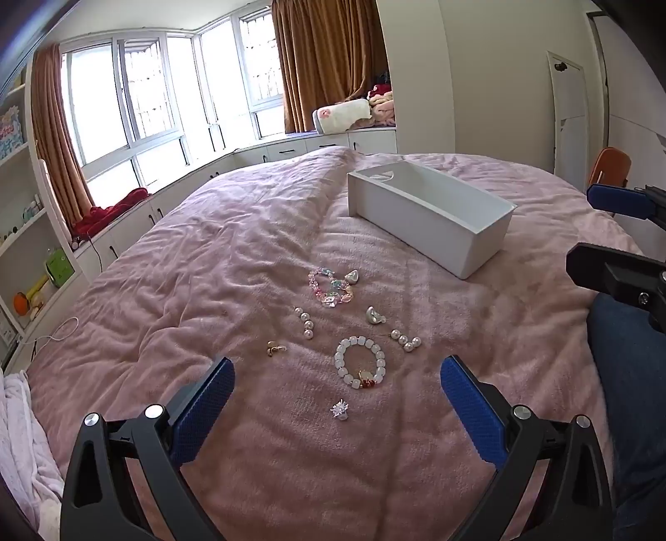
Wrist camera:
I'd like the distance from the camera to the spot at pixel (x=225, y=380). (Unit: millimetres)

94 millimetres

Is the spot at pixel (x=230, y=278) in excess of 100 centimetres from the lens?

no

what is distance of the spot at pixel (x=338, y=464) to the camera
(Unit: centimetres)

19.7 centimetres

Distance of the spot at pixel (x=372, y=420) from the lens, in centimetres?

23.2 centimetres

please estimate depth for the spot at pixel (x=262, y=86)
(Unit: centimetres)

212.6 centimetres

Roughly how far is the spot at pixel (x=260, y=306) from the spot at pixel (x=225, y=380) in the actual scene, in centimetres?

26.1 centimetres

